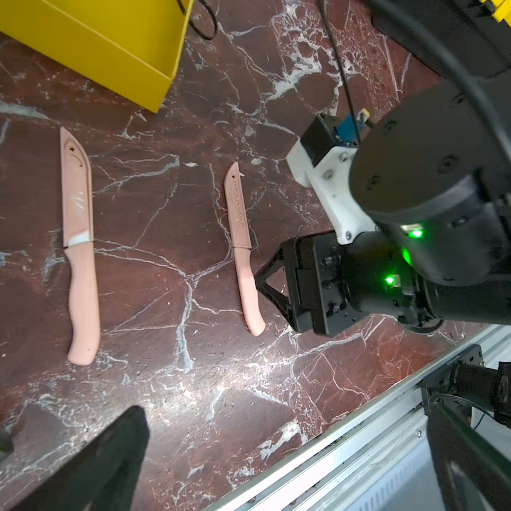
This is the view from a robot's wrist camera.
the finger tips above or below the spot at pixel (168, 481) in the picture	above
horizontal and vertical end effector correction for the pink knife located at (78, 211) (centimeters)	16 left and 2 up
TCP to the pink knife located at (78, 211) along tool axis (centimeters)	15
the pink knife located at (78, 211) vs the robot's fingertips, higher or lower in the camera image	higher
